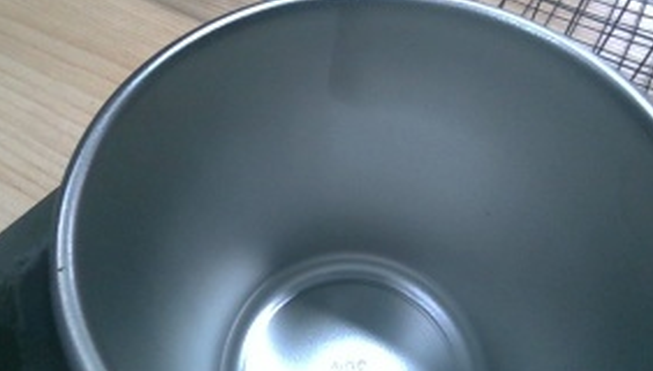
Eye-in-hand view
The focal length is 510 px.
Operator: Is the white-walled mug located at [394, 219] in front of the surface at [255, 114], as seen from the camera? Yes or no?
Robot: No
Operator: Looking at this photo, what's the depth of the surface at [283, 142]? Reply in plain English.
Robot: 100 mm.
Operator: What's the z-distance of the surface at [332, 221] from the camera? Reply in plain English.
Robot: The surface at [332, 221] sits about 118 mm away.
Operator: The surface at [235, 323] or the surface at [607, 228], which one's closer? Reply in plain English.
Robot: Going with the surface at [607, 228].
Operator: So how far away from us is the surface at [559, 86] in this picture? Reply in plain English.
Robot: Its depth is about 83 mm.
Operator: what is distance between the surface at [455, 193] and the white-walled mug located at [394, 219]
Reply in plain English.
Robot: approx 17 mm
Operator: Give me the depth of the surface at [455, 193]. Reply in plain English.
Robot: Close to 103 mm.
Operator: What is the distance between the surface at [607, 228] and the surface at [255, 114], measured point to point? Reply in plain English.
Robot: Estimated: 63 mm.
